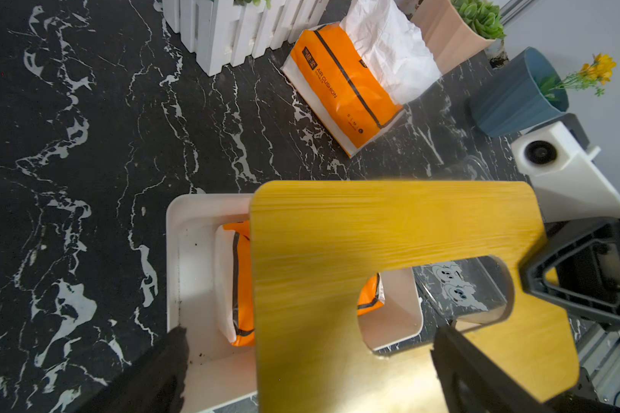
1. Please say if the tissue sheet at x=387, y=40 is on the left or right of the tool.
It's right for the tissue sheet at x=387, y=40.
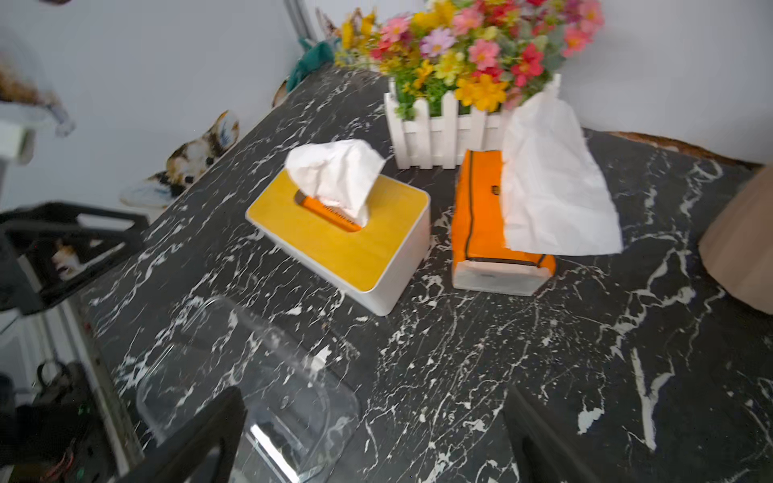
2. Please say if the tissue paper at x=559, y=213 is on the left or right of the tool.
It's right for the tissue paper at x=559, y=213.
